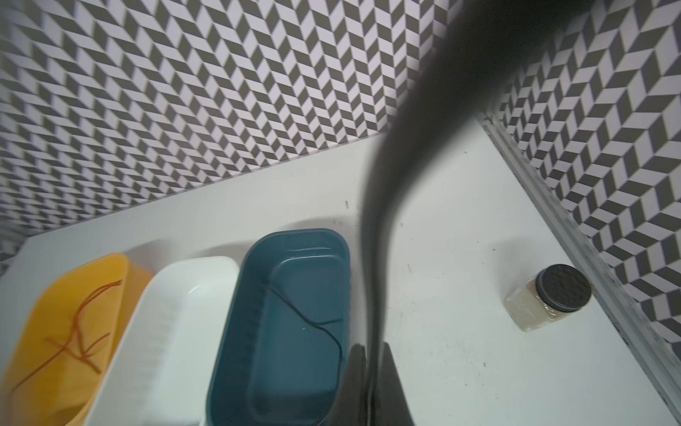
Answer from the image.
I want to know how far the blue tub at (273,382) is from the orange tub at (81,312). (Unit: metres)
The distance is about 0.417 m.

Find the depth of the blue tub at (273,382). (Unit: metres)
I'd say 0.330 m.

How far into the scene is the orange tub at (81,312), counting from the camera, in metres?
It's roughly 0.442 m from the lens.

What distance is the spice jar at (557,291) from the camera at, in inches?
Roughly 9.1 in.

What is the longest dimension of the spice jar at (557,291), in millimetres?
It's 88 mm long.

